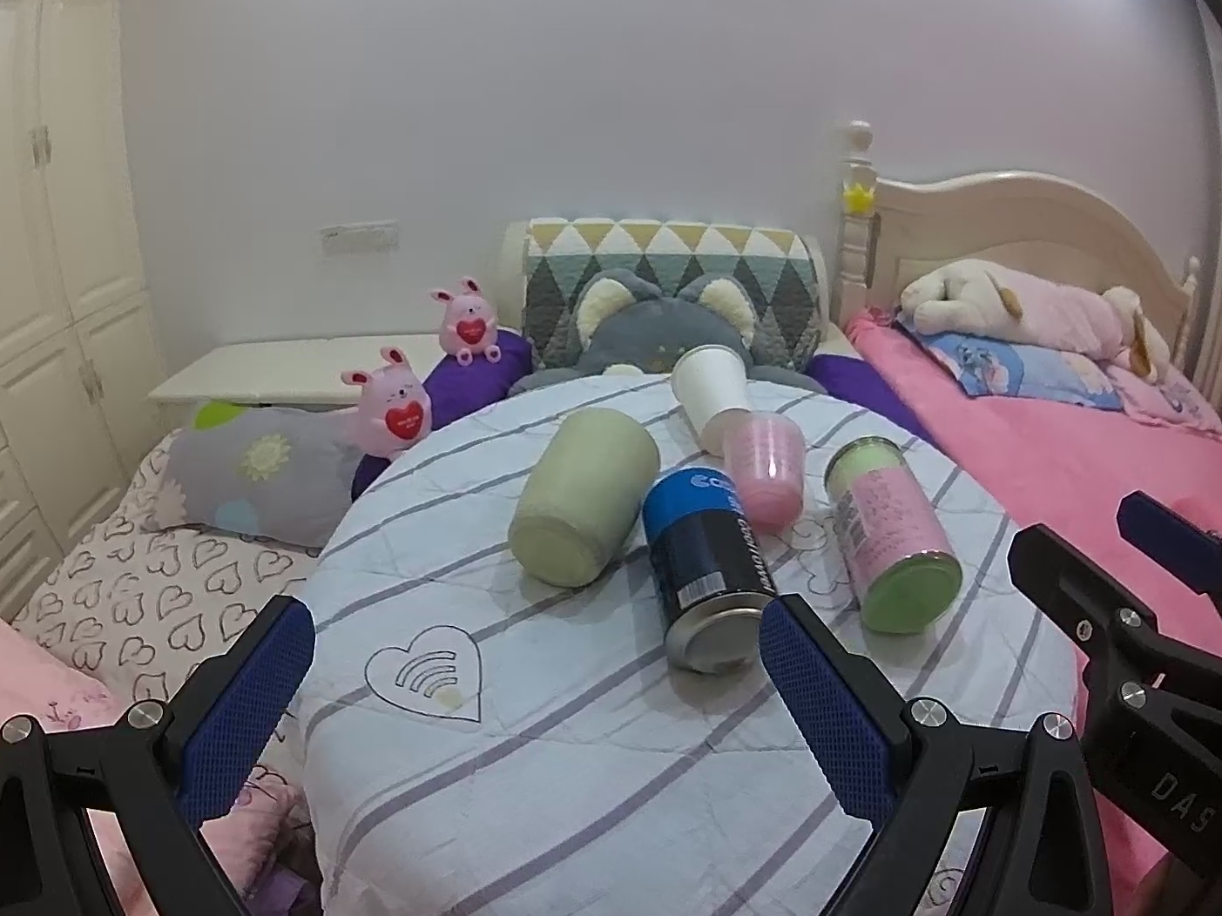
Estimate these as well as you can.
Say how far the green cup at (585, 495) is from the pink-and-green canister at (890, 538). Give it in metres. 0.18 metres
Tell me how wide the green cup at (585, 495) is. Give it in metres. 0.07 metres
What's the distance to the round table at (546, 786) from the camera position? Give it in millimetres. 207 millimetres
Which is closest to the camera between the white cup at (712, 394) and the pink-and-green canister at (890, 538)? the pink-and-green canister
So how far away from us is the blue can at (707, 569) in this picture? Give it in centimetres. 25 centimetres
